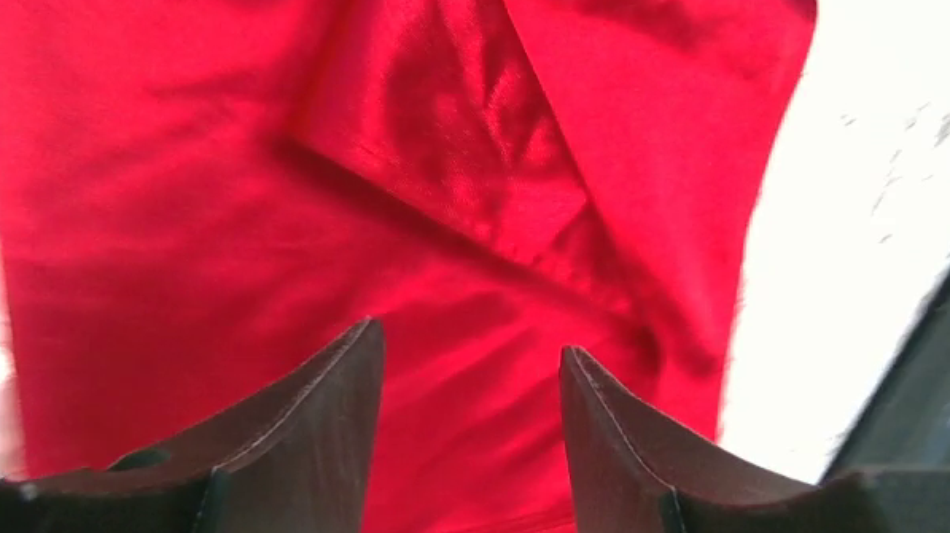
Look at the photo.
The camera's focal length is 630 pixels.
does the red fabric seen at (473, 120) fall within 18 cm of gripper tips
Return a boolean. true
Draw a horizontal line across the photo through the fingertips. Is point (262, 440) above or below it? below
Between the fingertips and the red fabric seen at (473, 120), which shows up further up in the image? the red fabric seen at (473, 120)
